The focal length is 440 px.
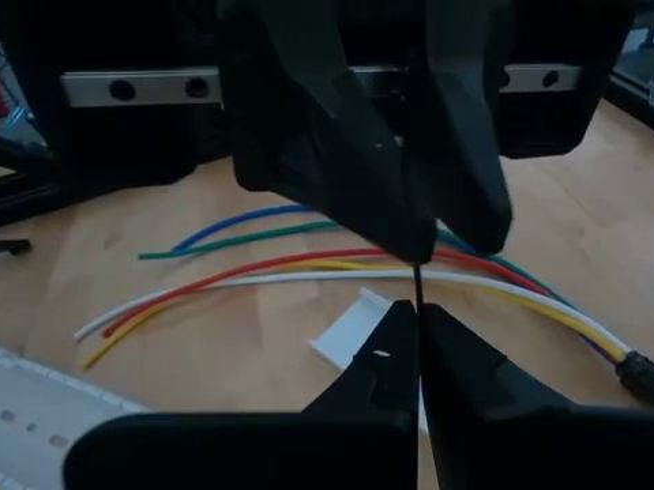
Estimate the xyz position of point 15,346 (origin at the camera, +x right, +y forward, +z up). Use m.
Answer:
(-0.226, 0.343, -0.074)

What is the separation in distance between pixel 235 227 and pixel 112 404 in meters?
0.159

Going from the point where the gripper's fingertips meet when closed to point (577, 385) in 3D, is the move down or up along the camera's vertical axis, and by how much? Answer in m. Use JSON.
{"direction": "down", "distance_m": 0.054}

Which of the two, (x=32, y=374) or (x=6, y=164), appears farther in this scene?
(x=6, y=164)

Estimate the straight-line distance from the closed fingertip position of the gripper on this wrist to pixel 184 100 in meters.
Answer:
0.098

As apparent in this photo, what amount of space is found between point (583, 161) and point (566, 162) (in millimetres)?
13

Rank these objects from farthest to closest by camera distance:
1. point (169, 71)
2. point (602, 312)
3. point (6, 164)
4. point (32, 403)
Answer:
point (6, 164)
point (32, 403)
point (602, 312)
point (169, 71)

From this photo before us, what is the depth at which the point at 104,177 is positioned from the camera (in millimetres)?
149

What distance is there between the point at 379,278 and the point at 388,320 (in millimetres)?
210

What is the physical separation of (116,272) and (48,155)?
159 mm

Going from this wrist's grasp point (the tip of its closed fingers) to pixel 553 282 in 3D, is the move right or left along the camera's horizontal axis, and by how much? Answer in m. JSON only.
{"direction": "right", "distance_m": 0.118}

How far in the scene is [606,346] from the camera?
204mm

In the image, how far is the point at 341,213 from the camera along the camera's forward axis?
0.384 ft

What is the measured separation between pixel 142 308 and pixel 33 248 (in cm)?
17.5

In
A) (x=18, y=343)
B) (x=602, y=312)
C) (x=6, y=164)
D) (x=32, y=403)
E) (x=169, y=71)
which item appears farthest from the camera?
(x=6, y=164)

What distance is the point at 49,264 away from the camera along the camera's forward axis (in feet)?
1.342

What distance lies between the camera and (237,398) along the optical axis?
0.858 ft

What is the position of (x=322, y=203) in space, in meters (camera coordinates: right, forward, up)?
(-0.001, 0.128, 0.012)

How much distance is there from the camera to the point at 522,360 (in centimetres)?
23.1

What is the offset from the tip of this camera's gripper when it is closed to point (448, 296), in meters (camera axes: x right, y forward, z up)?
(0.055, 0.164, -0.013)

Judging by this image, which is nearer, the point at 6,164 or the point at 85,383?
the point at 85,383

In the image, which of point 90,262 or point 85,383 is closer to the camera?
point 85,383

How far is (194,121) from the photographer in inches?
6.12

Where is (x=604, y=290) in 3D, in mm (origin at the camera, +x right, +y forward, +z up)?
(165, 245, -27)

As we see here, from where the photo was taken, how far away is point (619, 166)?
0.312 metres

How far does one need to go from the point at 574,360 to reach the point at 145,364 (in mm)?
263

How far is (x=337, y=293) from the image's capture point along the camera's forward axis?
0.299 metres
